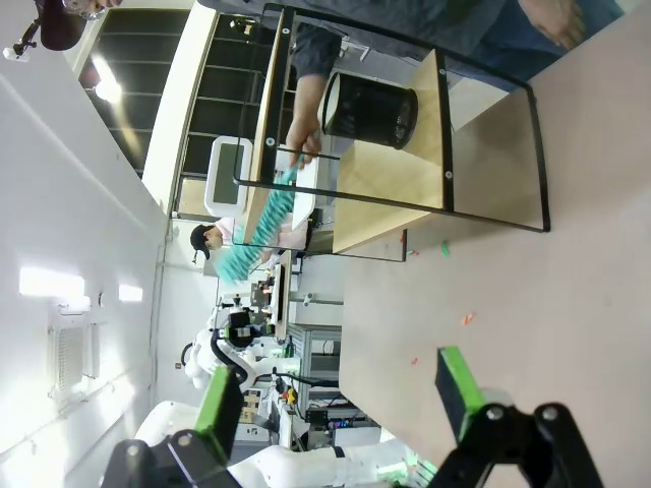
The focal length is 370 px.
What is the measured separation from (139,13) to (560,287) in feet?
19.835

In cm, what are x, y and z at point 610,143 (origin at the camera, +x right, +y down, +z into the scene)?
(33.9, -13.0, 32.2)

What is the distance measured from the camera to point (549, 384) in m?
0.404

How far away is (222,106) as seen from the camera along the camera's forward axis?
4.941 meters

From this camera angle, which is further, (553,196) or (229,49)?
(229,49)

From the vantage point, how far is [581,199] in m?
0.380

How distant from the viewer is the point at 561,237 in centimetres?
41.7

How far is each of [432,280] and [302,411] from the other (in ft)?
8.006

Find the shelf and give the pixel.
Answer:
(407, 153)

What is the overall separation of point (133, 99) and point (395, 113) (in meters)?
5.090

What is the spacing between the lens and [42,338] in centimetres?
225.2

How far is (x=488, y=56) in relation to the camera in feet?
1.886

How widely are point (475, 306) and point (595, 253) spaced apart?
29.6 cm

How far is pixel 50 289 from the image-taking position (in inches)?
94.89

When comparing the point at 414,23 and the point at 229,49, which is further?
the point at 229,49

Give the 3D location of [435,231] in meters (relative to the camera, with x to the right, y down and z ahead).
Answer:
(0.271, -0.056, 0.836)

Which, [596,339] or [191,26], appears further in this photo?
[191,26]

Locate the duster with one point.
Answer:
[259, 229]

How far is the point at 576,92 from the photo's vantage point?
1.229 feet
